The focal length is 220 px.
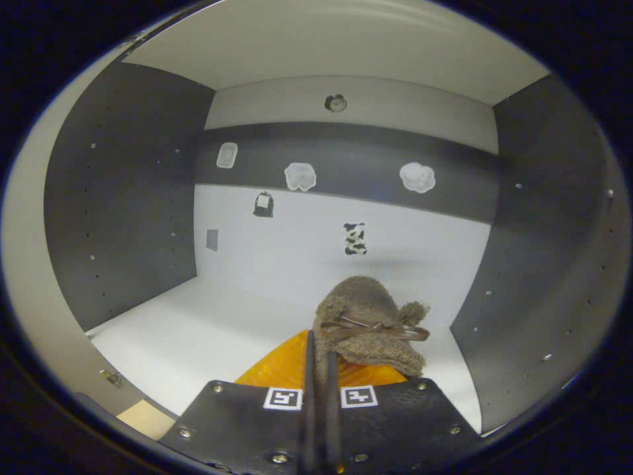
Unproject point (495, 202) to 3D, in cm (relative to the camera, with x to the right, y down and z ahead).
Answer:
(26.2, -6.0, 22.3)

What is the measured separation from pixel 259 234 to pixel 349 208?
15.2 cm

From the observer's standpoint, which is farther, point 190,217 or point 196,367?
point 190,217

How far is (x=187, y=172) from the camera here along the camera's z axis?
0.32m

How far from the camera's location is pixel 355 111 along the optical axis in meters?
0.25

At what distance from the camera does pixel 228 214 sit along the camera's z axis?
1.132 ft

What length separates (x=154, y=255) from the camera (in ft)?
0.91

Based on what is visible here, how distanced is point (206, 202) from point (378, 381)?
39.3cm

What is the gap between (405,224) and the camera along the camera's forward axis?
0.901ft

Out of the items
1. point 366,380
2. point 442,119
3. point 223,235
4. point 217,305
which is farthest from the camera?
point 223,235

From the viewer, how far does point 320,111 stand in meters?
0.26

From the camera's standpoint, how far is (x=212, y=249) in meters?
0.37

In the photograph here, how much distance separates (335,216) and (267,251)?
0.13 metres

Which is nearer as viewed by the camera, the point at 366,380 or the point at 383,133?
the point at 366,380

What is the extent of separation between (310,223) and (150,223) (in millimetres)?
260

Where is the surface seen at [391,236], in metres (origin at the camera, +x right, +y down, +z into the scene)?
(0.106, -0.002, 0.284)

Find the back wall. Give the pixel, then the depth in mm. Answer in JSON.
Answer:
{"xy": [350, 237], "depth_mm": 300}

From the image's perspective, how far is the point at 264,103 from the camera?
0.28 metres

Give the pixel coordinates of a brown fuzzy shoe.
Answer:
(372, 321)
